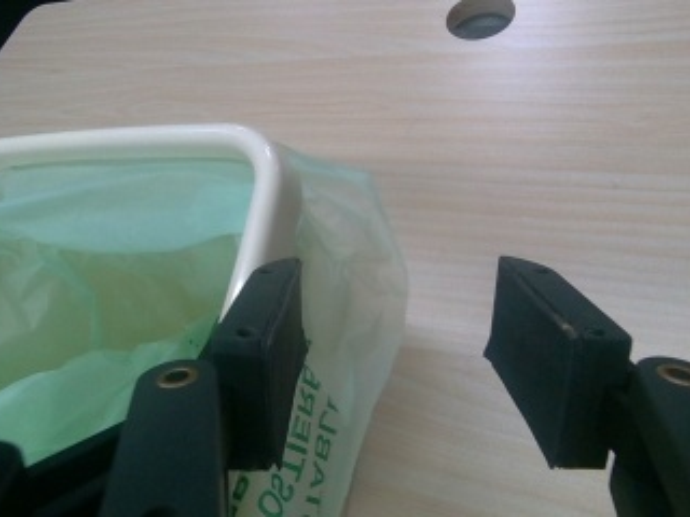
- Pick the nearer of point (488,113) and point (684,306).
- point (684,306)
- Pick the nearer of point (684,397) and point (451,143).
- point (684,397)
- Pick the nearer of point (486,63) and point (650,169).
- point (650,169)
- From this vantage point, how far off is point (350,80)?
- 356 millimeters
- How far is point (684,397) from point (650,169)?
- 240 millimeters
- How long would a straight line from point (451,143) to point (488,113) be?
- 32 millimeters
- What's the spatial distance between point (350,80) and point (486,63)?
- 100 millimeters
